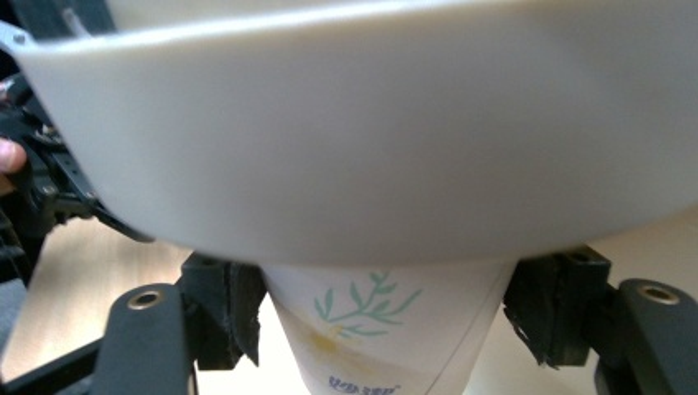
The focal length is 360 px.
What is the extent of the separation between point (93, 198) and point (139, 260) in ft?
0.305

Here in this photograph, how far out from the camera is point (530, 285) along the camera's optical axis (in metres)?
0.075

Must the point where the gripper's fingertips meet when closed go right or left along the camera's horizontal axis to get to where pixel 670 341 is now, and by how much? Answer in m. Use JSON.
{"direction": "right", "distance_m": 0.038}

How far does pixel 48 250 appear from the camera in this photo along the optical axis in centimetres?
34.7

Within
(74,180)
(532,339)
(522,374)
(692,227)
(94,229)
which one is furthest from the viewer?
(94,229)

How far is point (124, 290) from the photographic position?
0.933 feet

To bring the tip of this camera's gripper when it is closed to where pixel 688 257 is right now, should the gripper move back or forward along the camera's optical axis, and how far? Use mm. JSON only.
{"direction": "forward", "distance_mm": 146}

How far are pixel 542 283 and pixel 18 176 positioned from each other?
1.015ft

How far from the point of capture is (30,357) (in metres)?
0.235

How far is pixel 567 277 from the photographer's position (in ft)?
0.218

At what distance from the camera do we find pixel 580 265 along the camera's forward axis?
0.065m

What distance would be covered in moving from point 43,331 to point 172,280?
0.088 metres

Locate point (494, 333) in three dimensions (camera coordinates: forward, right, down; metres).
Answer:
(0.218, 0.090, 0.084)

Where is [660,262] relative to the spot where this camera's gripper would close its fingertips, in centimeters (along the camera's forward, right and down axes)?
(14.4, 21.6, 4.1)

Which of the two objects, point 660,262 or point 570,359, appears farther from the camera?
point 660,262

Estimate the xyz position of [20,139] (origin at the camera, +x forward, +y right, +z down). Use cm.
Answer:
(23.8, -21.9, -3.9)

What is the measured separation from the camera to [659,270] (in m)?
0.249

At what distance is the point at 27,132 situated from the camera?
0.799 ft

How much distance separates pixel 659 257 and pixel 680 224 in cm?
5.6

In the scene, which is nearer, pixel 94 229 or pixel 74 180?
pixel 74 180

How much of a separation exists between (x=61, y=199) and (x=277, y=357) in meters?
0.179

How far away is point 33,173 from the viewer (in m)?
0.232

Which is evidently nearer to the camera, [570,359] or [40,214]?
[570,359]

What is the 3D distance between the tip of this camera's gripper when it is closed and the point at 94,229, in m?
0.379

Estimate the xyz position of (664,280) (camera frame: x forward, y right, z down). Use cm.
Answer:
(24.1, 21.4, 5.7)

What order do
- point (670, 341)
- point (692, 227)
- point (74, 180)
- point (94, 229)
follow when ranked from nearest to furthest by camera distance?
point (670, 341) < point (74, 180) < point (692, 227) < point (94, 229)
